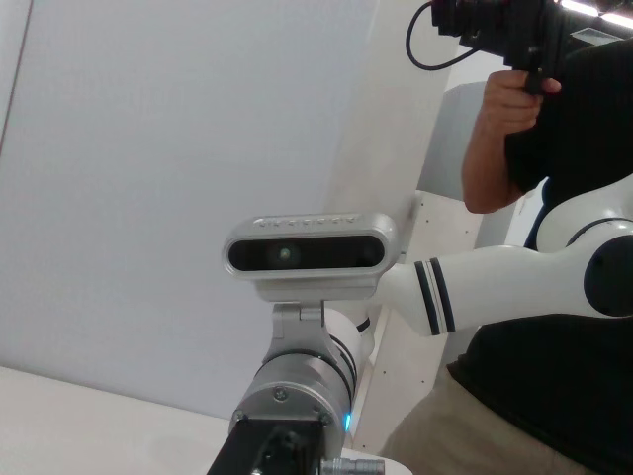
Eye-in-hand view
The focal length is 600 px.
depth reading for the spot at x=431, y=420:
85.6 centimetres
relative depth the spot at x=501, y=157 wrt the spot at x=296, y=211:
11.2 centimetres
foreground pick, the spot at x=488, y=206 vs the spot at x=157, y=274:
The spot at x=157, y=274
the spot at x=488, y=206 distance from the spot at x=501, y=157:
9.7 centimetres
